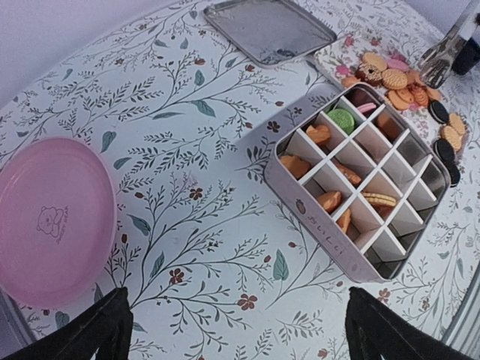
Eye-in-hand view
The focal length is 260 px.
Find the offset of the golden cookie at x=394, y=79 from the fingertip point, expressed in the gripper frame. [cm] A rough figure will do. Digits only. Count right and down and forward as positive.
[26, -8, 32]
Find the offset of the metal tray at x=275, y=31 from the fingertip point, expressed in the gripper frame. [cm] A rough figure will do. Digits only. Count right and down and forward as positive.
[6, -14, 40]
gripper to the divided box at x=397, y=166: go left or go right?
right
